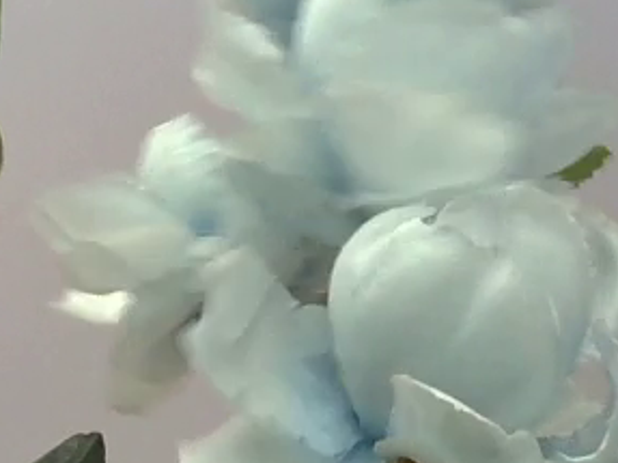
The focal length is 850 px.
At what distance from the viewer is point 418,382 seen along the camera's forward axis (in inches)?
4.10

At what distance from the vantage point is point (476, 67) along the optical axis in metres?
0.113

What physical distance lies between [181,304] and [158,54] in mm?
411

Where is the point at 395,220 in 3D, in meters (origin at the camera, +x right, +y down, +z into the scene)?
(0.011, -0.001, 0.110)

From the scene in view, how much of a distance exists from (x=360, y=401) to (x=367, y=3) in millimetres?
51

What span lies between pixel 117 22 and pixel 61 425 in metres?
0.264

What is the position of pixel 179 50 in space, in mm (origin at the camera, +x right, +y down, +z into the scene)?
(-76, -104, 506)

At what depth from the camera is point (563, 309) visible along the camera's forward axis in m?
0.107

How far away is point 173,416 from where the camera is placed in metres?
0.541

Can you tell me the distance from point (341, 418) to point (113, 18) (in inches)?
17.31

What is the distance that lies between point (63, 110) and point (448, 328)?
0.462m

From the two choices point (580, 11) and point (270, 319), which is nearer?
point (270, 319)

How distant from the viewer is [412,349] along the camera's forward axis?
10.5 cm

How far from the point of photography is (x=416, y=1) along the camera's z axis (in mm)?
111

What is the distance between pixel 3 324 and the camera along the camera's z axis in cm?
55.6

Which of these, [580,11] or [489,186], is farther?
[580,11]

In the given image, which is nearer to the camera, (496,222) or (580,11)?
(496,222)

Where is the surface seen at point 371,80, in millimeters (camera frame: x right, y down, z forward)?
(8, -19, 111)

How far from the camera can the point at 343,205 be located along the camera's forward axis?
11.7cm

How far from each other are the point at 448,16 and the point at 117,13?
43.0cm

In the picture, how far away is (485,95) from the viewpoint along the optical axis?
115mm
